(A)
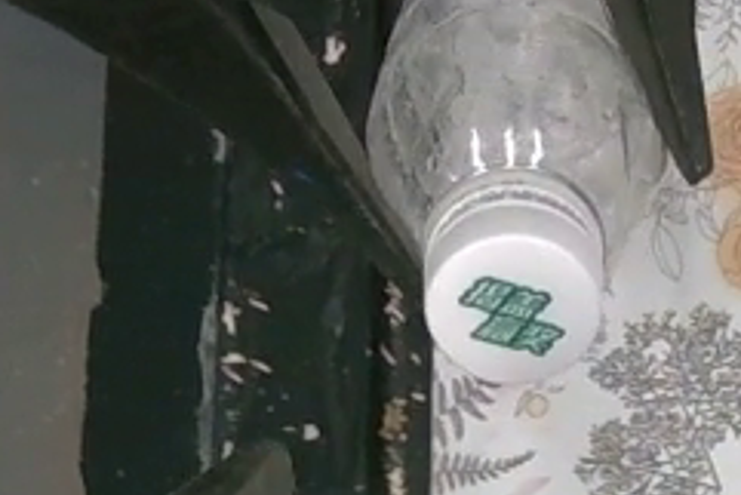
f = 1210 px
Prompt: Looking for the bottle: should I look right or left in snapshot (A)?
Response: right

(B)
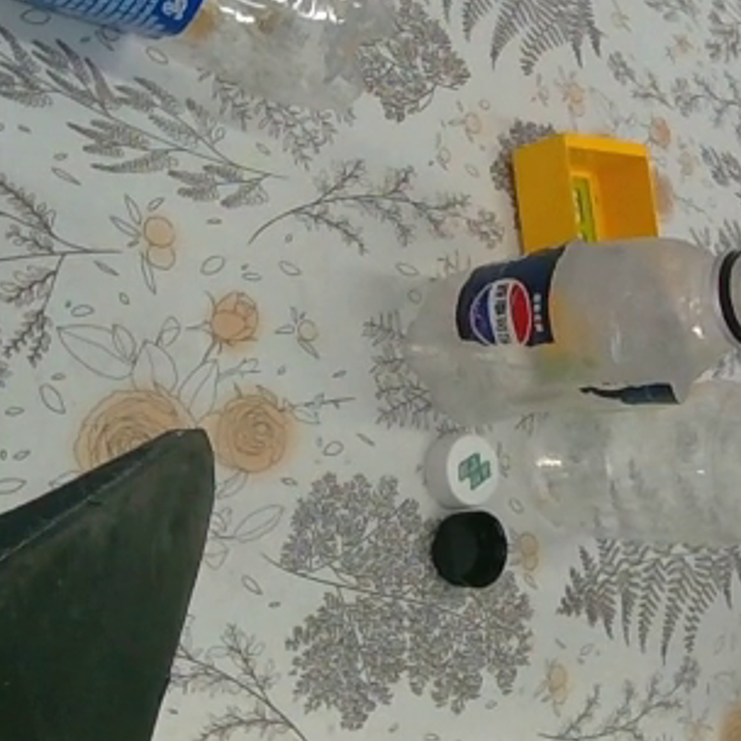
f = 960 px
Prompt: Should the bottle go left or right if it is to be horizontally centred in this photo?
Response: left

